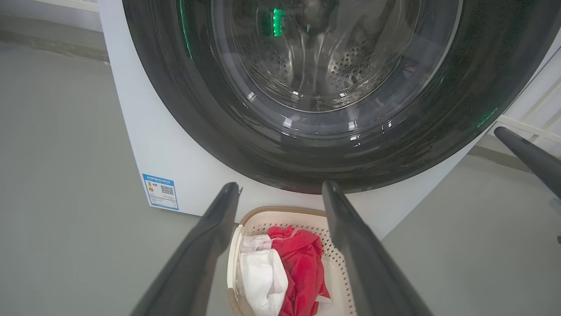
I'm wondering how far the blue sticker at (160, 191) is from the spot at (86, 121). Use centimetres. around 44.5 centimetres
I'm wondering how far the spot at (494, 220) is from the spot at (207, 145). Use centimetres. around 107.7 centimetres
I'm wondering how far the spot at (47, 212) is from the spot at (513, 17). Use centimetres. around 85.6 centimetres
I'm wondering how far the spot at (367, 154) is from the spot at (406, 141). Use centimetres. around 5.8 centimetres
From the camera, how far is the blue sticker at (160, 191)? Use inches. around 19.1 inches
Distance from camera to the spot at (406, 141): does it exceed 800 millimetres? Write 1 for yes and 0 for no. 0
